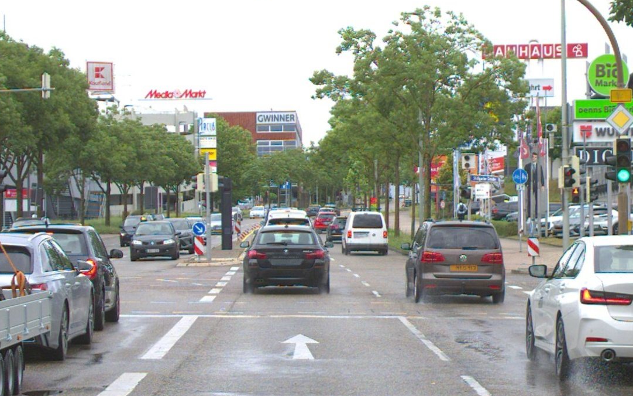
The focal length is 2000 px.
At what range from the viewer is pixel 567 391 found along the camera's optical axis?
60.4ft

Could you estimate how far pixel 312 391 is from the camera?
18.4m

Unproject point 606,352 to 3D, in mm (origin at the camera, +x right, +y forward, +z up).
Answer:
(2716, 18703, -1435)

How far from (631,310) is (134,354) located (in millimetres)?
7100

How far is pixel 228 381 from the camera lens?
19.7m

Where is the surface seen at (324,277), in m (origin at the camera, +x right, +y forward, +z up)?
(0.18, 41.48, -1.64)

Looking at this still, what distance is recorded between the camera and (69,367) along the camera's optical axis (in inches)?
847

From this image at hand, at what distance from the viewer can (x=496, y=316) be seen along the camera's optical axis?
110 ft

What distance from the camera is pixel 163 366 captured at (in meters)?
21.6

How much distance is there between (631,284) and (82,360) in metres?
6.83

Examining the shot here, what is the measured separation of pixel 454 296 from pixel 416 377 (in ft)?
59.5

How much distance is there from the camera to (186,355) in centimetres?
2370

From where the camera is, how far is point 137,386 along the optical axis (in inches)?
744

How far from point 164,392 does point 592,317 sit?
4119 mm

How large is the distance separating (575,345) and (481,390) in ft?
5.60

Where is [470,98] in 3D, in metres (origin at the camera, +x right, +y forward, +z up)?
(6.12, 79.87, 3.95)

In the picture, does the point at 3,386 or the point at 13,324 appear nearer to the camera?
the point at 3,386

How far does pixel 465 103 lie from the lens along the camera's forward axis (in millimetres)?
79905

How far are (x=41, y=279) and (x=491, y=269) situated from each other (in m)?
19.1
